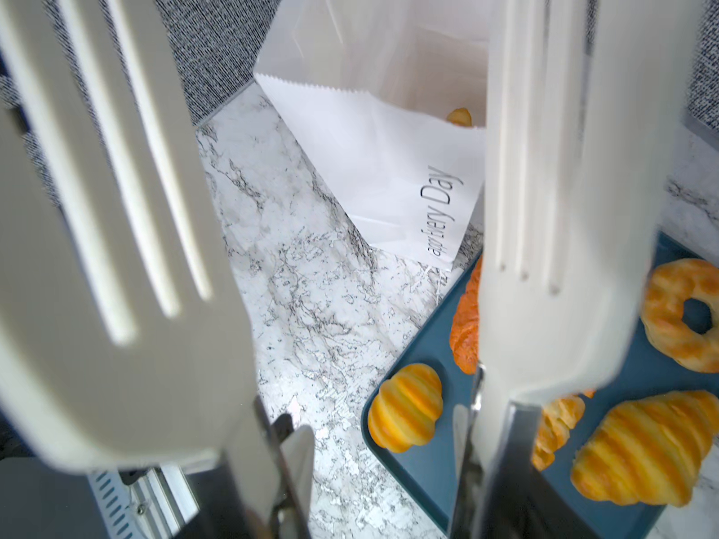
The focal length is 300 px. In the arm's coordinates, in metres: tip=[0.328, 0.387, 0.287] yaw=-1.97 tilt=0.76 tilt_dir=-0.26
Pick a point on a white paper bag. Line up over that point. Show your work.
White paper bag: pixel (375, 137)
Spot straight below the gripper: (413, 375)
Offset right in the picture ≈ -0.008 m
Offset up in the picture ≈ 0.119 m
Picture right, in the arm's axes = (cos(yaw), sin(yaw)) = (cos(-1.97), sin(-1.97)) = (-0.389, -0.921)
Picture up, in the arm's axes = (-sin(yaw), cos(yaw)) = (0.921, -0.389)
Move = offset right × picture right + offset up × picture up = -0.008 × (-0.389, -0.921) + 0.119 × (0.921, -0.389) = (0.113, -0.039) m
Goal = tip + move = (0.328, 0.387) + (0.113, -0.039) = (0.441, 0.348) m
Length of the move = √(0.113² + (-0.039)²) = 0.120 m
Already lined up (within 0.02 m)? 0.120 ≥ 0.02, so no
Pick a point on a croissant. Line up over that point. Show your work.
Croissant: pixel (638, 461)
Spot straight below the gripper: (413, 375)
Offset right in the picture ≈ 0.196 m
Offset up in the picture ≈ -0.066 m
Picture right, in the arm's axes = (cos(yaw), sin(yaw)) = (cos(-1.97), sin(-1.97)) = (-0.389, -0.921)
Picture up, in the arm's axes = (-sin(yaw), cos(yaw)) = (0.921, -0.389)
Move = offset right × picture right + offset up × picture up = 0.196 × (-0.389, -0.921) + (-0.066) × (0.921, -0.389) = (-0.137, -0.155) m
Goal = tip + move = (0.328, 0.387) + (-0.137, -0.155) = (0.191, 0.232) m
Length of the move = √((-0.137)² + (-0.155)²) = 0.207 m
Already lined up (within 0.02 m)? 0.207 ≥ 0.02, so no
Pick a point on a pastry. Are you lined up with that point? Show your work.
Pastry: pixel (716, 351)
Spot straight below the gripper: (413, 375)
Offset right in the picture ≈ 0.291 m
Offset up in the picture ≈ 0.021 m
Picture right, in the arm's axes = (cos(yaw), sin(yaw)) = (cos(-1.97), sin(-1.97)) = (-0.389, -0.921)
Picture up, in the arm's axes = (-sin(yaw), cos(yaw)) = (0.921, -0.389)
Move = offset right × picture right + offset up × picture up = 0.291 × (-0.389, -0.921) + 0.021 × (0.921, -0.389) = (-0.094, -0.276) m
Goal = tip + move = (0.328, 0.387) + (-0.094, -0.276) = (0.234, 0.111) m
Length of the move = √((-0.094)² + (-0.276)²) = 0.292 m
Lined up (within 0.02 m)? 0.292 ≥ 0.02, so no
